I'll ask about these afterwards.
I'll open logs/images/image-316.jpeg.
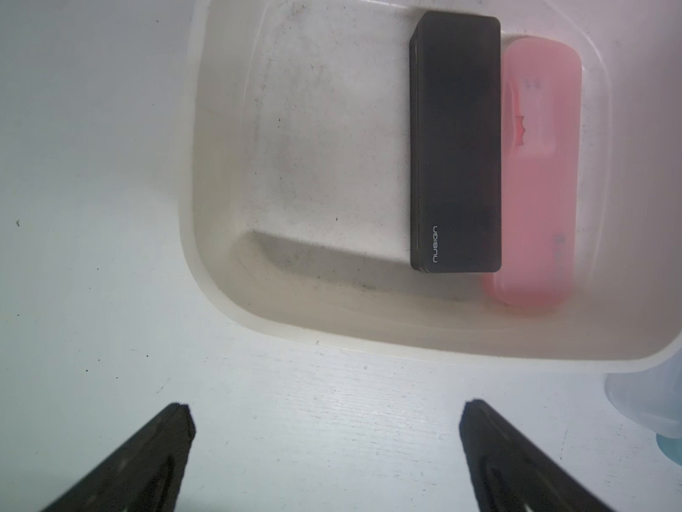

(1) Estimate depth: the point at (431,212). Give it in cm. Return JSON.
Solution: {"answer_cm": 23.5}
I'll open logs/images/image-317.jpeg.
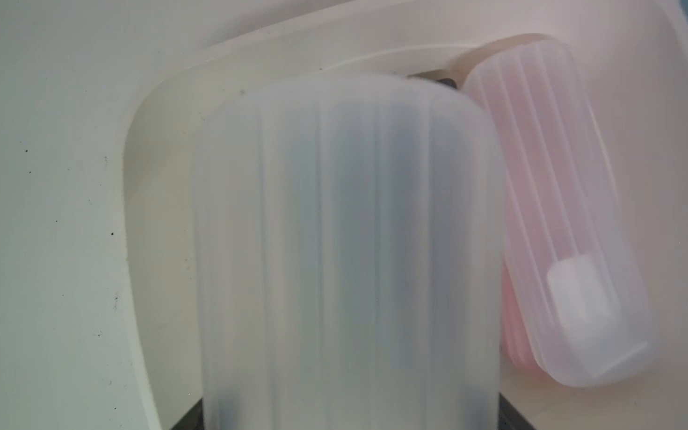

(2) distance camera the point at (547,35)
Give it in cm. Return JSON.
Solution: {"answer_cm": 20.7}
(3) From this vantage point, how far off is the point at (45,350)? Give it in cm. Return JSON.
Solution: {"answer_cm": 29.4}
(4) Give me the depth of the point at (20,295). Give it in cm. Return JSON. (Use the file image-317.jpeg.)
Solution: {"answer_cm": 30.0}
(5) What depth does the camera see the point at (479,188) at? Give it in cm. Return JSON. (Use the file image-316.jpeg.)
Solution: {"answer_cm": 24.3}
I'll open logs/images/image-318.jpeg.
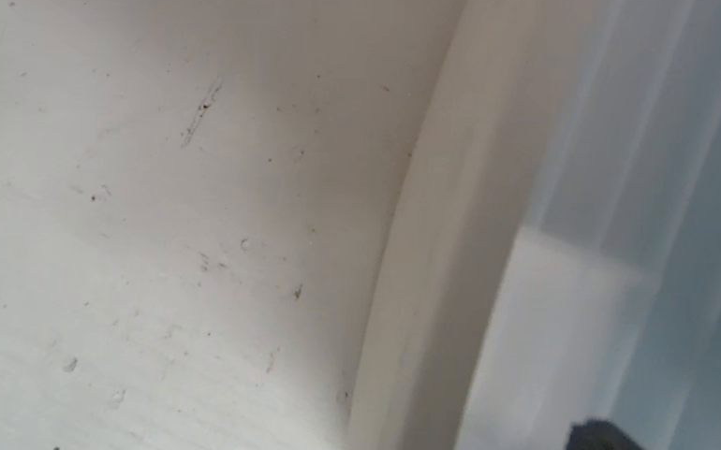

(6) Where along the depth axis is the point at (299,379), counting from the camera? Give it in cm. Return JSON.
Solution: {"answer_cm": 18.0}
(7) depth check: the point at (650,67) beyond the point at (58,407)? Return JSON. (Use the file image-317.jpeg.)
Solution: {"answer": false}
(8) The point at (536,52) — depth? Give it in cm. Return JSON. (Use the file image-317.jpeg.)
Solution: {"answer_cm": 21.2}
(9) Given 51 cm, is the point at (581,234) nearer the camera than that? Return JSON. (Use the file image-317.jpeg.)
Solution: {"answer": true}
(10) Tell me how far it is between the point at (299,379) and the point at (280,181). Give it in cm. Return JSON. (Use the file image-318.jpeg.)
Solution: {"answer_cm": 5.1}
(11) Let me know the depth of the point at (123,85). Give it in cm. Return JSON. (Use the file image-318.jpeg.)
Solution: {"answer_cm": 14.6}
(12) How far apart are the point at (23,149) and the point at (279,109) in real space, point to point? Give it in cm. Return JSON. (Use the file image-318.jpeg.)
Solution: {"answer_cm": 6.4}
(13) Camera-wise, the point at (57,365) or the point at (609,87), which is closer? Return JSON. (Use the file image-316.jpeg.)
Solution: {"answer": "point at (57,365)"}
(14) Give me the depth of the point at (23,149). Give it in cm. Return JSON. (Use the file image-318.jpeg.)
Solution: {"answer_cm": 14.4}
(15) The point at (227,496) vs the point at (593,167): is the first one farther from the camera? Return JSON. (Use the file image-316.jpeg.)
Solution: {"answer": false}
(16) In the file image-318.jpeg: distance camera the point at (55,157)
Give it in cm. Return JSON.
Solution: {"answer_cm": 14.6}
